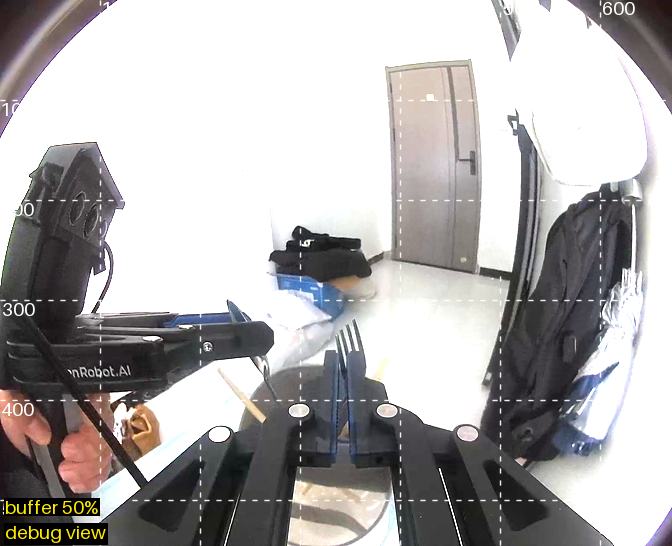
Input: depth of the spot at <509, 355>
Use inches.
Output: 11 inches
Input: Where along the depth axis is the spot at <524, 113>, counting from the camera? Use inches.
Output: 8 inches
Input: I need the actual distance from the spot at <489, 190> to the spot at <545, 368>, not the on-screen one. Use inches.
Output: 82 inches
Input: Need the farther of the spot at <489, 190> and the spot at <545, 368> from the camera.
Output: The spot at <489, 190>
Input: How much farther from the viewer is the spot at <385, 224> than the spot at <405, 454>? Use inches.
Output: 93 inches
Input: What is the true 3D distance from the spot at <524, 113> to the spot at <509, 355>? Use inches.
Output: 12 inches
